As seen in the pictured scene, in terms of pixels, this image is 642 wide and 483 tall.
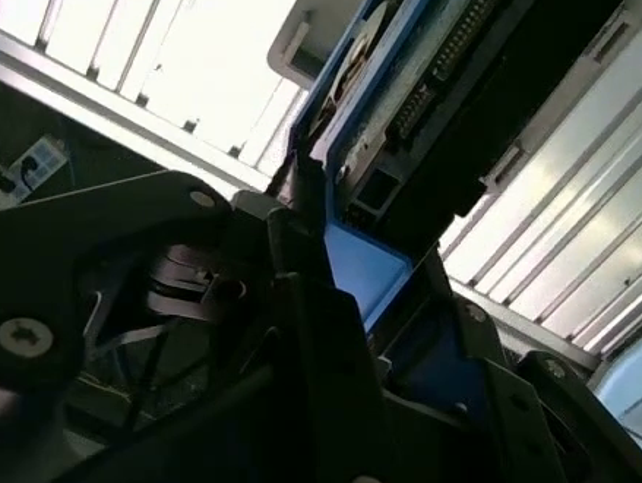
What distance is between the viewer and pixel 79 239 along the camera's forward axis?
8.5 cm

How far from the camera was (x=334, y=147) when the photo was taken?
15.2cm

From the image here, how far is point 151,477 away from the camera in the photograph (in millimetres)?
62

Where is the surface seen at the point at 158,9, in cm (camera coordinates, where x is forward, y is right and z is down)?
(41.1, -11.5, -16.4)

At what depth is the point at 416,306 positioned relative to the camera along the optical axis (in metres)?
0.135

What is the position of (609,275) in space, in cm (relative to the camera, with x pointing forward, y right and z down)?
(51.7, 25.8, 3.1)

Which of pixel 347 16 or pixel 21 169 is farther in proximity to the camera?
pixel 21 169

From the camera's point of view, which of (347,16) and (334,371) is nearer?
(334,371)

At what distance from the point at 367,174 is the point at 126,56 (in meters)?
0.360

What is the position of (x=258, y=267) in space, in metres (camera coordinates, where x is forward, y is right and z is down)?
(0.110, -0.012, 0.005)

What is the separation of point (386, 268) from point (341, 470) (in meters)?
0.063

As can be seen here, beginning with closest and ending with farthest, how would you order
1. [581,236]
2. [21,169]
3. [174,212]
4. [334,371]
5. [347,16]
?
[334,371]
[174,212]
[347,16]
[581,236]
[21,169]

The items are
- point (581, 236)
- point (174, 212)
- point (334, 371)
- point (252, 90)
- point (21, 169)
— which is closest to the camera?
point (334, 371)

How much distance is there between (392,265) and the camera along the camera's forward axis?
12.3 cm

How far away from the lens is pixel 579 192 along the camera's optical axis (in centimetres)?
47.7

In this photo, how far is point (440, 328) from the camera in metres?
0.122

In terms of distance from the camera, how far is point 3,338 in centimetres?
6.5

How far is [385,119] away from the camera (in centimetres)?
12.8

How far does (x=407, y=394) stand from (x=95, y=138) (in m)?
1.331

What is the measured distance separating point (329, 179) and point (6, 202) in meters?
1.446

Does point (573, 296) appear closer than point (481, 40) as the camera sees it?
No

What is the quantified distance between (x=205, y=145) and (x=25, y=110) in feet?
3.356

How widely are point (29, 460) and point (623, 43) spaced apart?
1.429ft
